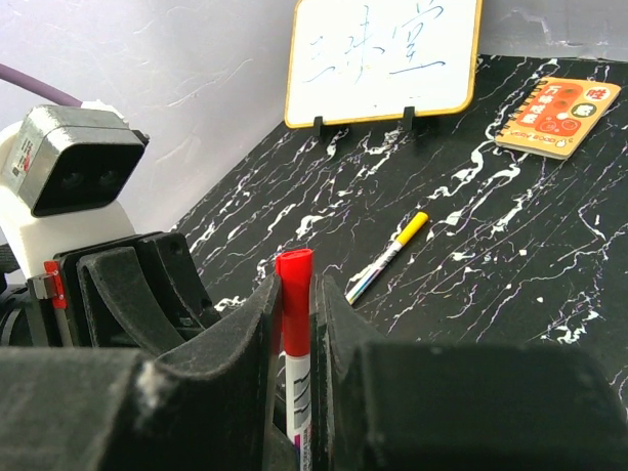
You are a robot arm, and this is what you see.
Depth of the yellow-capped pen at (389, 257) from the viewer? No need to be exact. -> 41 cm.
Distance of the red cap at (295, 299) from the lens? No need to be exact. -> 14 cm.
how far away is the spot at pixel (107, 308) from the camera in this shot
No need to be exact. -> 16 cm.
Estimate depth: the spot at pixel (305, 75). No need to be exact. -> 63 cm.
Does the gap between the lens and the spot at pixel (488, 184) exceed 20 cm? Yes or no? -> Yes.
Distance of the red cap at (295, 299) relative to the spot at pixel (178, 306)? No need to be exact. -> 7 cm.
